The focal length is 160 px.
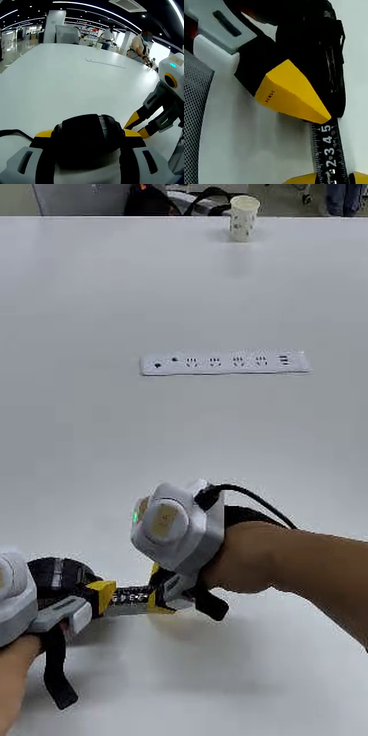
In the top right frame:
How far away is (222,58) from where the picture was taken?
3.65 inches

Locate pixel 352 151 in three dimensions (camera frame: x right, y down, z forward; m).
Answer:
(0.063, 0.053, 0.123)

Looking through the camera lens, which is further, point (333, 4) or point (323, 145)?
point (333, 4)

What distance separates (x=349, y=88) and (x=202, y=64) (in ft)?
0.789

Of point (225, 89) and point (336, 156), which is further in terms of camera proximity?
point (225, 89)

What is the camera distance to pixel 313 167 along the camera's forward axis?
0.430 feet

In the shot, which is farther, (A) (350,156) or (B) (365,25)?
(B) (365,25)

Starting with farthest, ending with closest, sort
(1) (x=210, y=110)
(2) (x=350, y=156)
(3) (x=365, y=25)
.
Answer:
(1) (x=210, y=110), (3) (x=365, y=25), (2) (x=350, y=156)

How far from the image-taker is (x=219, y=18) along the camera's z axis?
0.328ft

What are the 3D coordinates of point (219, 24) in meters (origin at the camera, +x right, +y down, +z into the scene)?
(-0.040, -0.043, 0.098)

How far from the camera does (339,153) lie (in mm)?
104

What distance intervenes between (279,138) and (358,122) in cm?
7.8

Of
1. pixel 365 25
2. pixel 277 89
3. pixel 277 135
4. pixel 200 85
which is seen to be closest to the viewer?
pixel 277 89

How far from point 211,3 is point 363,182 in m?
0.157

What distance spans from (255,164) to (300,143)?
0.053 meters

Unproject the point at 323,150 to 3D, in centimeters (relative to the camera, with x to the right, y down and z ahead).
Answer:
(3.2, 4.3, 10.9)

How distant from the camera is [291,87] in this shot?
95mm

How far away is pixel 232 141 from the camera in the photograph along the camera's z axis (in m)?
0.180

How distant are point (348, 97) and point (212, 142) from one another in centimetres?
17.1

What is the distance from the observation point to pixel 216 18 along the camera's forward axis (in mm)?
98

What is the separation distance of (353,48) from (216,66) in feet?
0.514

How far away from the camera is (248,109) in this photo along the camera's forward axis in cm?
19.3

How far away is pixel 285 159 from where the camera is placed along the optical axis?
14.5 centimetres
